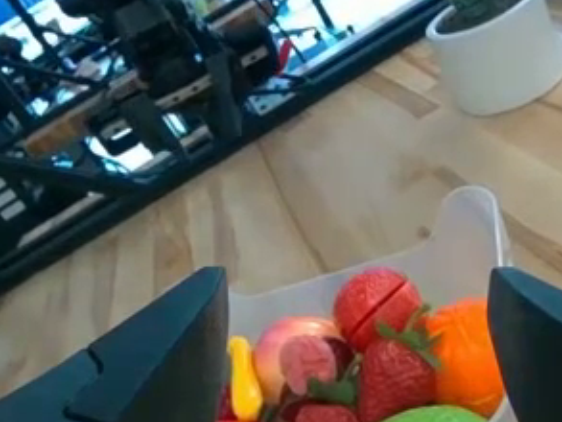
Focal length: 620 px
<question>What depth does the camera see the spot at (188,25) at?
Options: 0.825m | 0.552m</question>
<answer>0.552m</answer>
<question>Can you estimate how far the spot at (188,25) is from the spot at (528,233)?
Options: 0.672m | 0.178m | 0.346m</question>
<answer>0.346m</answer>
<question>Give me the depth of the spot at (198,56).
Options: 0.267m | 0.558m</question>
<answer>0.558m</answer>
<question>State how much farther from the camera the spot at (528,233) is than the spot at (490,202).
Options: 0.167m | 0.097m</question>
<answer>0.097m</answer>
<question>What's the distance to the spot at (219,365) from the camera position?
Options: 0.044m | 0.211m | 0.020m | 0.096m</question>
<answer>0.096m</answer>
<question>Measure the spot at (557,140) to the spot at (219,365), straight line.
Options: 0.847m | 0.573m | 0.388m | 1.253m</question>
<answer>0.388m</answer>
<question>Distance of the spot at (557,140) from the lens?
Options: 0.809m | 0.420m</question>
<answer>0.420m</answer>
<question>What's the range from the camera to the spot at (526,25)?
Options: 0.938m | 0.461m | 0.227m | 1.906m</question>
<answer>0.461m</answer>
